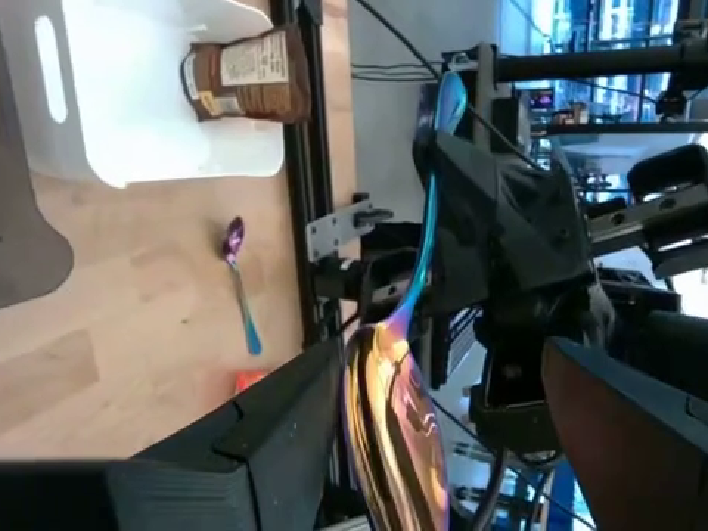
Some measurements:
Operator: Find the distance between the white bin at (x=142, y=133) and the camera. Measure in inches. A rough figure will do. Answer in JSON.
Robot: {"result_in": 16}
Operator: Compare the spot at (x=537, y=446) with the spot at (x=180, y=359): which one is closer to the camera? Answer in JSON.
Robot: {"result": "spot at (x=537, y=446)"}
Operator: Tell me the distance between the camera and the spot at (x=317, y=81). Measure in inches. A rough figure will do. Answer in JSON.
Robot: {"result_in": 24}
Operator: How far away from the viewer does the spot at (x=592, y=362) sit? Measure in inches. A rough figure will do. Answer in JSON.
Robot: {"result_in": 3}
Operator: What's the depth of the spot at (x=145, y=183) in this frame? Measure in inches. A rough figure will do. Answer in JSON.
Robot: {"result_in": 17}
